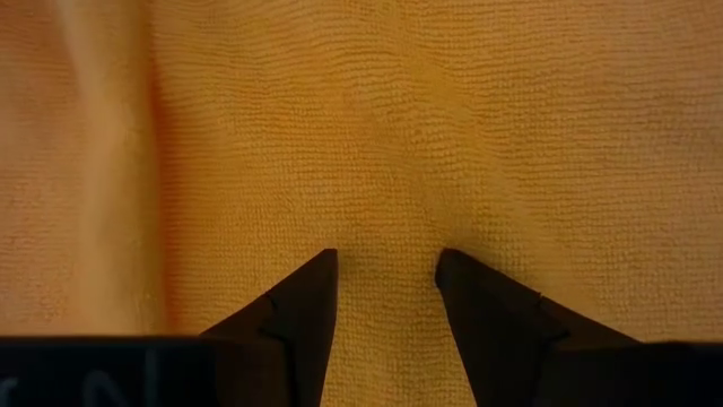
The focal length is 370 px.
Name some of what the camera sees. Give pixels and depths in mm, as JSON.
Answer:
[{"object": "orange towel", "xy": [384, 170], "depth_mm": 103}]

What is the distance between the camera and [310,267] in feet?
0.29

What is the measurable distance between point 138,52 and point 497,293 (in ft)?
0.39

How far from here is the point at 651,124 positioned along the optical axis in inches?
3.66

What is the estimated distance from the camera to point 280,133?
10.5cm

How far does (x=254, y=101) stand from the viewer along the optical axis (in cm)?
10.8

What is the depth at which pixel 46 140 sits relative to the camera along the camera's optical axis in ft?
0.37

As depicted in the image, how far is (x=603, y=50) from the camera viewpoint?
9.4 cm

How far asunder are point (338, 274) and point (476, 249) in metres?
0.04

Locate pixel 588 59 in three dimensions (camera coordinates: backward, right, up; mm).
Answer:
(-95, 59, 39)

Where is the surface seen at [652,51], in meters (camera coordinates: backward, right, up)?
(-0.093, 0.074, 0.040)

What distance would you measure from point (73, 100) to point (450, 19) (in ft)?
0.38

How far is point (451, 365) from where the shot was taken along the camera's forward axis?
103 mm

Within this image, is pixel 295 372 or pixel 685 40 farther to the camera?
pixel 685 40

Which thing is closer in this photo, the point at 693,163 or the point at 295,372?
the point at 295,372

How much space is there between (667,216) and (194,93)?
5.35 inches

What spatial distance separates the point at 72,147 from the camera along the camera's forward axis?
0.11 m
